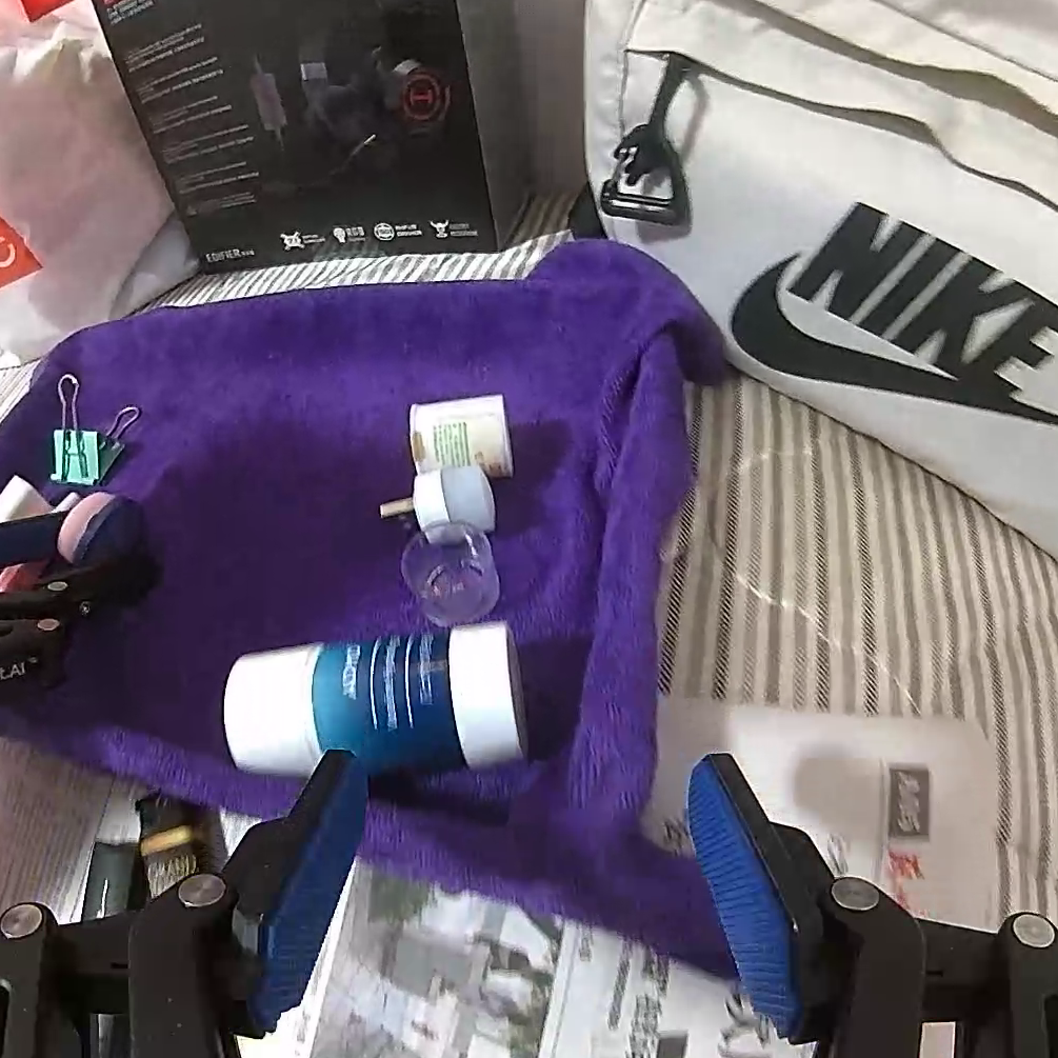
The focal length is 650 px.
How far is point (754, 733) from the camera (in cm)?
17.0
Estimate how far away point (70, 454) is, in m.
0.26
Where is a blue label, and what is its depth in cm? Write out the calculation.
Position in the image: (378, 697)
Endpoints: (376, 639), (392, 769)
Span in the image = √((392 − 376)² + (769 − 639)²) = 131 px
Physical span ≈ 3.2 cm
Distance from the camera = focal length × physical span ÷ span in the image = 650 × 3.2 ÷ 131 = 15.9 cm
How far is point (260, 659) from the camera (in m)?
0.16
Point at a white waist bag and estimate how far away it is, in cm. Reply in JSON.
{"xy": [992, 221], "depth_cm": 13.0}
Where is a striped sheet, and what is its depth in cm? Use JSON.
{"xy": [822, 531], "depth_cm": 20.6}
